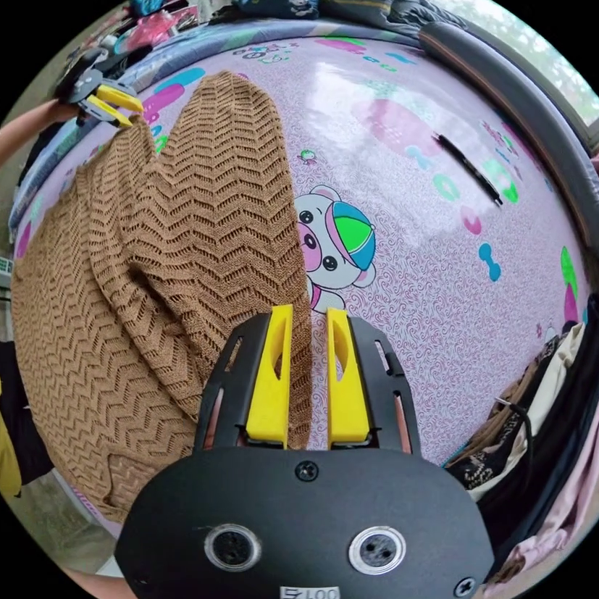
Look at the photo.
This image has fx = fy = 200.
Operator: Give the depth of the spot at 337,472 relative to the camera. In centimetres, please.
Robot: 4.0 cm
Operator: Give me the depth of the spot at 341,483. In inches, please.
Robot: 1.5 in
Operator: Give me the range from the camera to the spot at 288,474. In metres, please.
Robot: 0.040 m
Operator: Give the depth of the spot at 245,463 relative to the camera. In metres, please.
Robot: 0.042 m
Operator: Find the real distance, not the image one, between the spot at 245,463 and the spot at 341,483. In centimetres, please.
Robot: 2.6 cm
